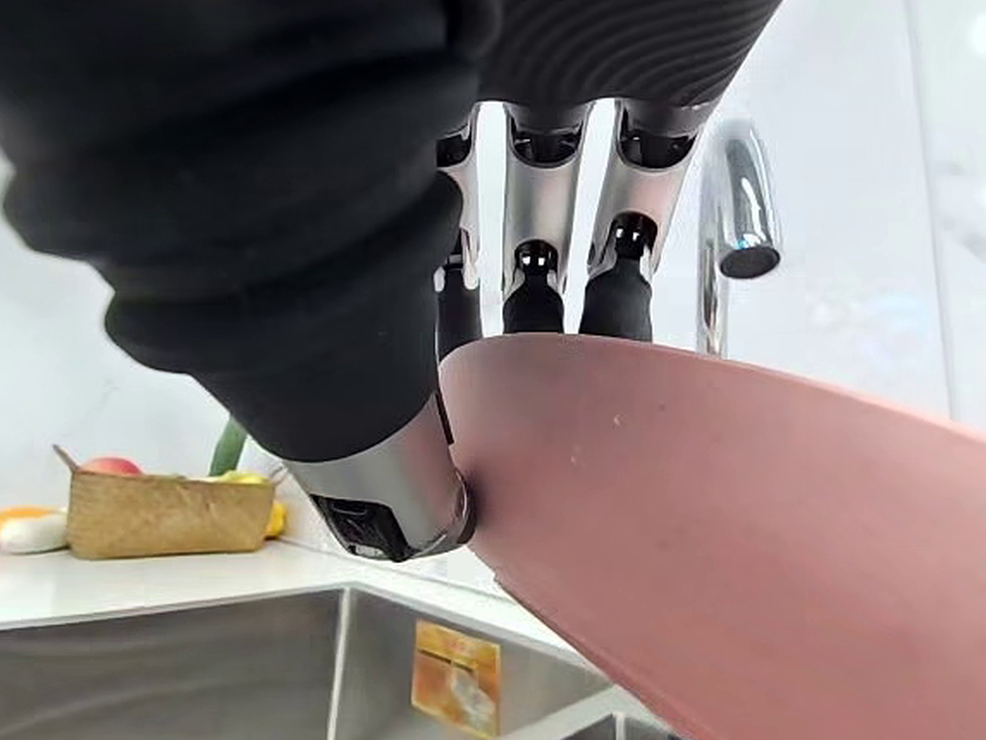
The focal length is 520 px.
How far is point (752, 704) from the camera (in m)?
0.063
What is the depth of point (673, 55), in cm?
6.5
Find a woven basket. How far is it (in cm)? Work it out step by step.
Pixel: (167, 517)
Endpoints: (69, 503), (280, 531)
Span in the image = √((280 - 69)² + (531 - 503)²) = 213 px
Actual span ≈ 31.1 cm
Distance = focal length · actual span / span in the image = 520 · 31.1 / 213 = 75.9 cm
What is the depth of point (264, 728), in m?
0.489
